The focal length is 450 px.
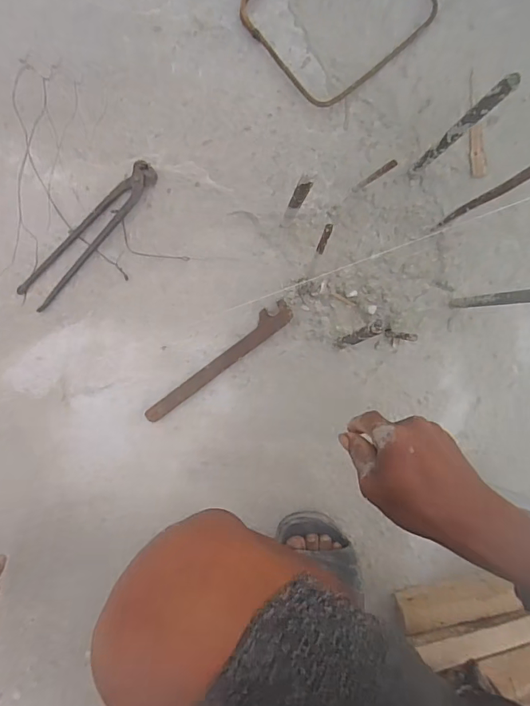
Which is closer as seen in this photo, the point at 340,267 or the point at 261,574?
the point at 261,574

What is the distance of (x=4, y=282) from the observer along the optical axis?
59.9 cm

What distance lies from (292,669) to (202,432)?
0.437 meters

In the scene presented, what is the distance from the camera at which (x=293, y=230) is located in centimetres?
61.1

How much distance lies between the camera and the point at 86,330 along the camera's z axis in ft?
2.023

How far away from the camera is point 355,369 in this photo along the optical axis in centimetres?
63.2

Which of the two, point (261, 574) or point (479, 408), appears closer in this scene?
point (261, 574)

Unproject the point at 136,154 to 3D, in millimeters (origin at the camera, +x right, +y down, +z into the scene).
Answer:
(-172, -265, 597)

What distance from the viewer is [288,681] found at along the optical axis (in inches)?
8.48

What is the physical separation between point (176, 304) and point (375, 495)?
390 millimetres

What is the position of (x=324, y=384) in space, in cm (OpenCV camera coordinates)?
(8.5, 4.6, 63.9)

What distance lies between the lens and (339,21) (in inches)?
23.52

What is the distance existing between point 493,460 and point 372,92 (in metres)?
0.545

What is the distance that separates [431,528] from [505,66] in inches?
23.70

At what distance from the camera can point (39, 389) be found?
62.8 cm

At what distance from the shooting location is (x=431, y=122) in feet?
1.949

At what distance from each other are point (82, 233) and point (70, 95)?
168mm

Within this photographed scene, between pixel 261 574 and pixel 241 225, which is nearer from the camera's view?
pixel 261 574

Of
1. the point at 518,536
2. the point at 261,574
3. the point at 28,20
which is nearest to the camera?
the point at 261,574

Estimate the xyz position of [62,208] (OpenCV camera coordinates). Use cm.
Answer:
(-27.2, -19.4, 60.0)

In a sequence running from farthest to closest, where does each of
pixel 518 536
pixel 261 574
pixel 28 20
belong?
pixel 28 20 → pixel 518 536 → pixel 261 574

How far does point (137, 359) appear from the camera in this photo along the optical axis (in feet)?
2.073

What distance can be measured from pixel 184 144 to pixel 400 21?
331 millimetres
